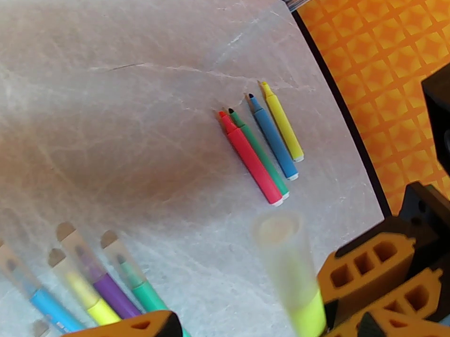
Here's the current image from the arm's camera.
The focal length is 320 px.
- From the camera's view, which side of the yellow pen near (271, 98) should you push, right or left, to slide it away from the translucent whitish pen cap near (118, 254)?
= left
- Would at least one of these be false in the camera view: 'the translucent whitish pen cap near (118, 254) is left of the gripper', 'the gripper is right of the translucent whitish pen cap near (118, 254)'?
= no
- If a photographer sorted just the yellow pen near (271, 98) and the translucent whitish pen cap near (118, 254) into near and far layers, would the yellow pen near (271, 98) go in the background or the foreground?
= the background
